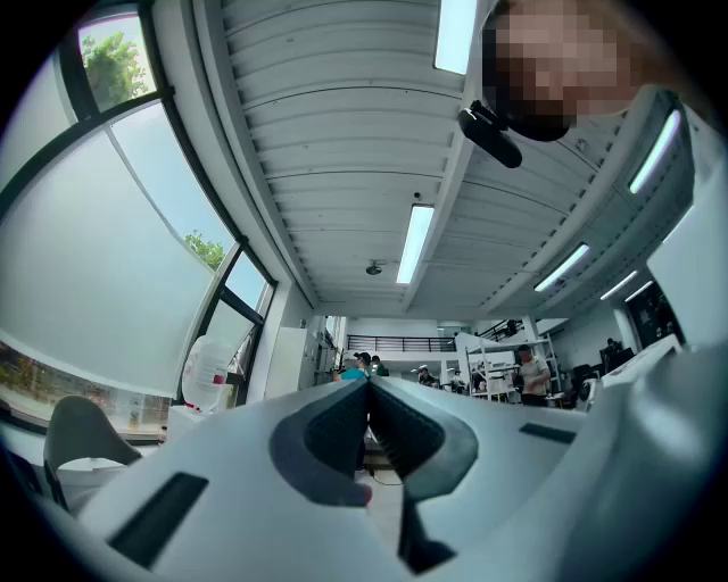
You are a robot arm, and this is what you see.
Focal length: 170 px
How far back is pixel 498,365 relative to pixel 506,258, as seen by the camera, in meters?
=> 0.53
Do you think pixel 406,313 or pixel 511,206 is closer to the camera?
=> pixel 511,206
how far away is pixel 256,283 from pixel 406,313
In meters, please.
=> 2.70
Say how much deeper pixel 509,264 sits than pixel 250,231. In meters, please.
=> 0.55
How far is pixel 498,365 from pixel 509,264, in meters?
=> 1.93
